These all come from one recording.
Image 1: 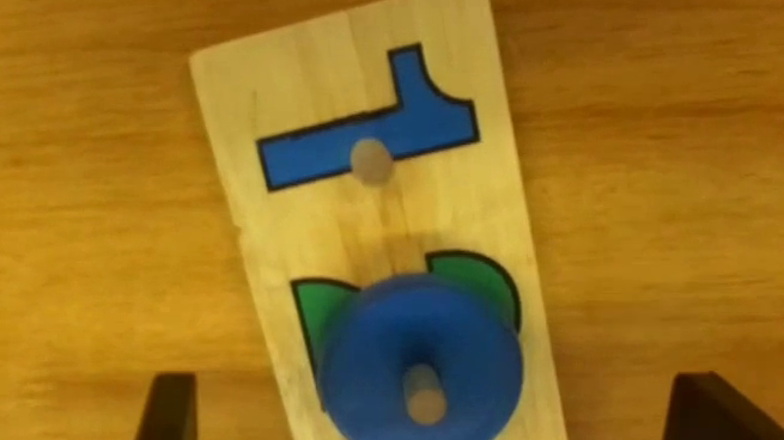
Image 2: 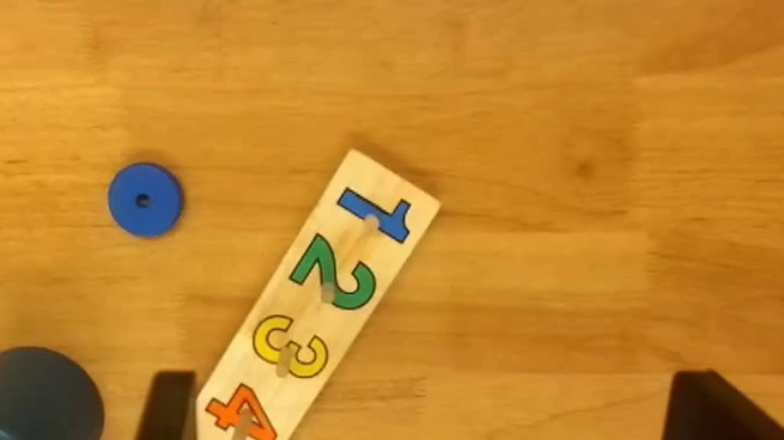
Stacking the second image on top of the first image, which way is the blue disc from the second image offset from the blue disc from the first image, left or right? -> left
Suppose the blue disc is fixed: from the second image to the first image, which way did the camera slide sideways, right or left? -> left
